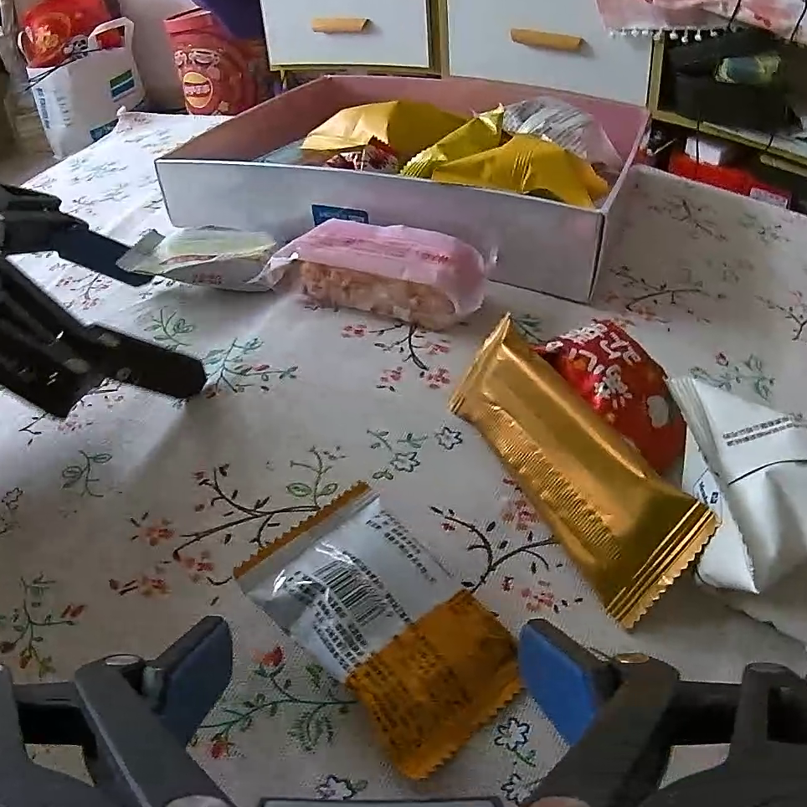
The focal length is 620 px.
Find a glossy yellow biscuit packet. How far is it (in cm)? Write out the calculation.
Position in the image: (349, 583)
Opposite edges: (330, 674), (446, 572)
Apparent size = sqrt((446 - 330)^2 + (674 - 572)^2) = 154 px
True size ≈ 3.7 cm
Distance from the camera = focal length * true size / apparent size = 620 * 3.7 / 154 = 14.9 cm
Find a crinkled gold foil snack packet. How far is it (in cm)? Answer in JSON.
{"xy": [629, 530], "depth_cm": 15.8}
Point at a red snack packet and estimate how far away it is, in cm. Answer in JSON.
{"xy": [600, 359], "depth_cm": 18.8}
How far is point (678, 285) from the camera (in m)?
0.269
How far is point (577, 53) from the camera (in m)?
0.808
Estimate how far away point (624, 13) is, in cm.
70.8
